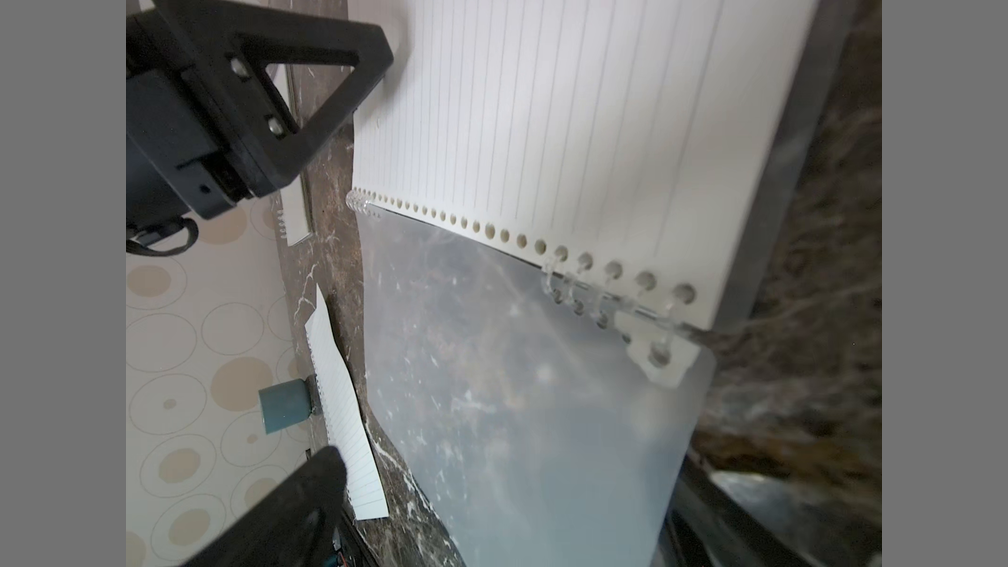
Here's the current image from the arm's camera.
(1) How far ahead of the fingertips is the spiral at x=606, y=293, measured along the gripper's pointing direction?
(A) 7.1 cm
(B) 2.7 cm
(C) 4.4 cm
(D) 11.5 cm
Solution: (B)
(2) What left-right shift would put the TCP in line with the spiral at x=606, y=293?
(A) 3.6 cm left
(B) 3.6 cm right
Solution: (B)
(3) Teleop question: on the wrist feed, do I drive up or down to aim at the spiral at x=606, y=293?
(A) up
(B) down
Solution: (A)
